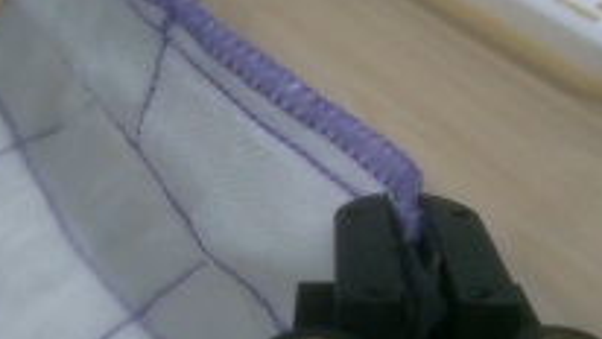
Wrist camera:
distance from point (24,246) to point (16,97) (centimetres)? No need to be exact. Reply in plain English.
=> The actual distance between point (24,246) and point (16,97) is close to 7 centimeters.
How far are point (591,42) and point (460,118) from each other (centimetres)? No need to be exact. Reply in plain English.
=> The actual distance between point (591,42) and point (460,118) is close to 6 centimeters.
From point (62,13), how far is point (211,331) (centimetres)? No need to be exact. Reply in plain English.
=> Point (211,331) lies at a distance from point (62,13) of about 11 centimeters.
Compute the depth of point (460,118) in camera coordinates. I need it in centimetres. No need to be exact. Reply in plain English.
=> From the look of it, point (460,118) is 25 centimeters from the camera.
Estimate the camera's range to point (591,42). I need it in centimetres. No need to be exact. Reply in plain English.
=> The range from the camera to point (591,42) is 23 centimeters.
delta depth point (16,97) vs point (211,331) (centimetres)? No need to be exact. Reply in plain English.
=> Relative to the camera, point (16,97) is deeper than point (211,331) by 7 centimeters.
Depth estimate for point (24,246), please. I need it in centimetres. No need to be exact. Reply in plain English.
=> Point (24,246) appears at a camera distance of 23 centimeters.
